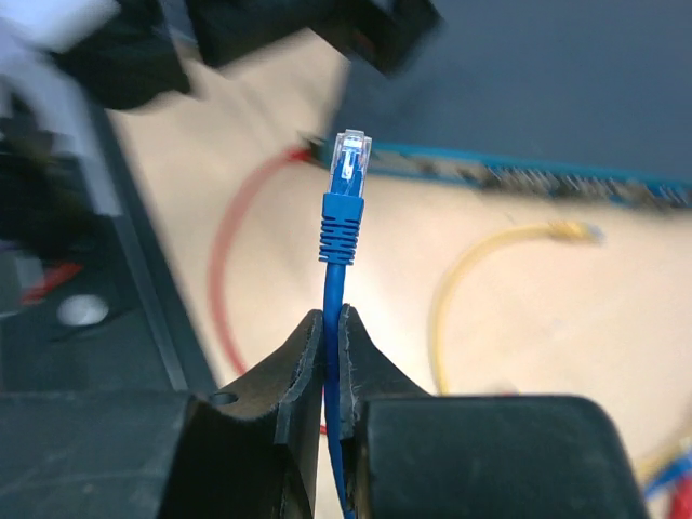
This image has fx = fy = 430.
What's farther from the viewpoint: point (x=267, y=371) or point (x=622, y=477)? Point (x=267, y=371), I'd say.
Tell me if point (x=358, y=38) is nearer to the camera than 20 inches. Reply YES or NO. YES
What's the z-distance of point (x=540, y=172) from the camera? Its depth is about 14.5 inches.
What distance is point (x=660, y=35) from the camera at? Roughly 17.1 inches.
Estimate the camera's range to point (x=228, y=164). I'd say 16.8 inches.
